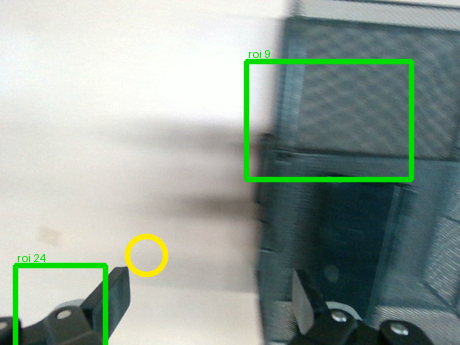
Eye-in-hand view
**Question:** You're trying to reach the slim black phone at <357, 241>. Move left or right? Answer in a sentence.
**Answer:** Pretty sure it's right.

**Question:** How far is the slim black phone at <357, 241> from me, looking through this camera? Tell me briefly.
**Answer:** 239 millimeters, roughly.

